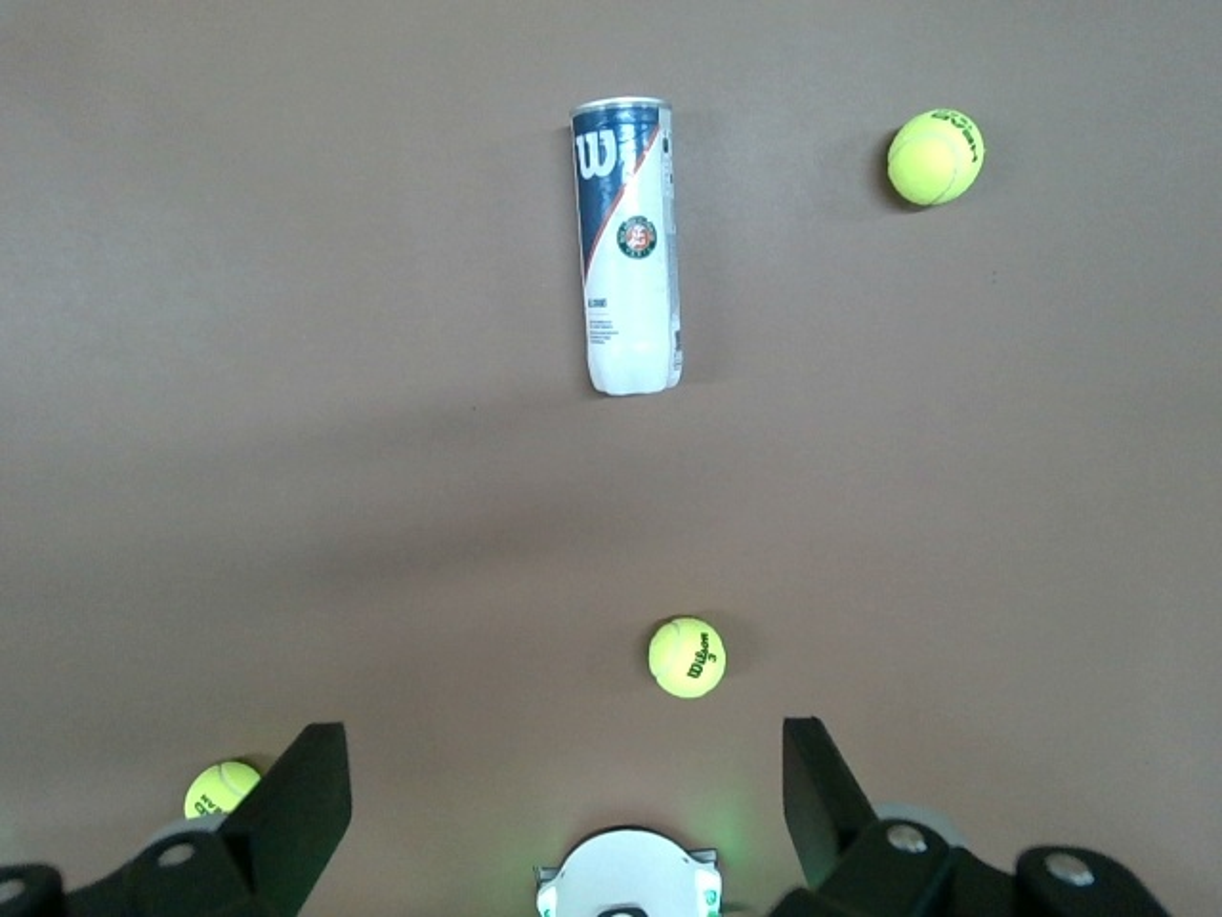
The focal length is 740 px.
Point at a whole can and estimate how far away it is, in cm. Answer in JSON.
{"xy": [621, 134], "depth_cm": 51.8}
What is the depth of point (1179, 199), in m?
0.59
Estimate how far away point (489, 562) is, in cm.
67.5
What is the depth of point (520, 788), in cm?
73.6
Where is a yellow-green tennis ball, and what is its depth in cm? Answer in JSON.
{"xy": [936, 157], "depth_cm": 53.5}
